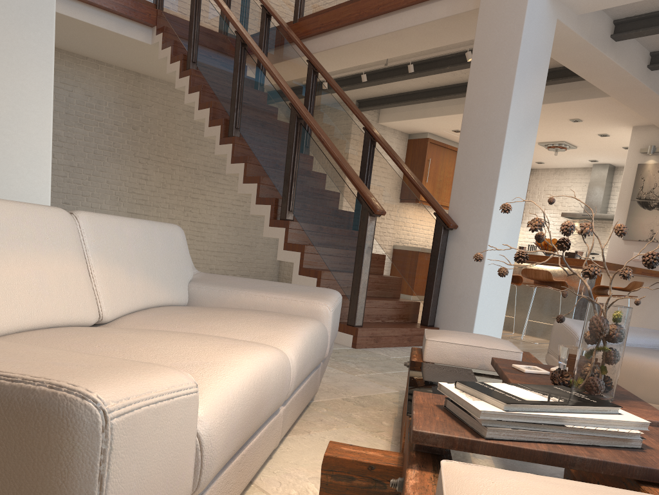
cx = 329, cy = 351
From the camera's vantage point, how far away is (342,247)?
4.43 metres

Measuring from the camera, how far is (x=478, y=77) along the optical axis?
4.55 m

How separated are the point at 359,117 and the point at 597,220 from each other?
274 inches

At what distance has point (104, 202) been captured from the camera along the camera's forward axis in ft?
26.7

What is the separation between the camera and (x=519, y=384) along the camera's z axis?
1352 mm

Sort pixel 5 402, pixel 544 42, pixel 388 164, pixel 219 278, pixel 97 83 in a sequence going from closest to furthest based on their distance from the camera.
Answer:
pixel 5 402 < pixel 219 278 < pixel 544 42 < pixel 388 164 < pixel 97 83

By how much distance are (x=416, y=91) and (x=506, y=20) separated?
372 centimetres

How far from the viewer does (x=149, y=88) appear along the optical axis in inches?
323

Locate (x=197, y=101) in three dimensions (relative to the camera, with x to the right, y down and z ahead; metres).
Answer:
(-1.41, -2.66, 5.97)

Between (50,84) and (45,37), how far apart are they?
0.17m

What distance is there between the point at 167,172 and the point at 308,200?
4.78m

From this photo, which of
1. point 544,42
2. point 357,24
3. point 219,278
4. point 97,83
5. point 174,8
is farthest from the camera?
point 97,83

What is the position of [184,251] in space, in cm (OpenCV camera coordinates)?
(-69, -48, 267)

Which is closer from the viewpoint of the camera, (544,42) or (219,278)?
(219,278)

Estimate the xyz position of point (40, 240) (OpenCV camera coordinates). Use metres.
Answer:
(-0.85, -0.33, 1.65)

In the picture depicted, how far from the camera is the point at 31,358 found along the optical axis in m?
0.86

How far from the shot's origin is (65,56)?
7.41 meters

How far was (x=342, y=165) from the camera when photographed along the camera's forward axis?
4.34 metres

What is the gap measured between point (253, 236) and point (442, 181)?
3.46 m

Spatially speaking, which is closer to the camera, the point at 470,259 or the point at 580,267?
the point at 470,259

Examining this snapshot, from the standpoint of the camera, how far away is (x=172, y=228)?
102 inches

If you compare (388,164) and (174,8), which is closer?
(388,164)

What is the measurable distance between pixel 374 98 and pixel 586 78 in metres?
3.51
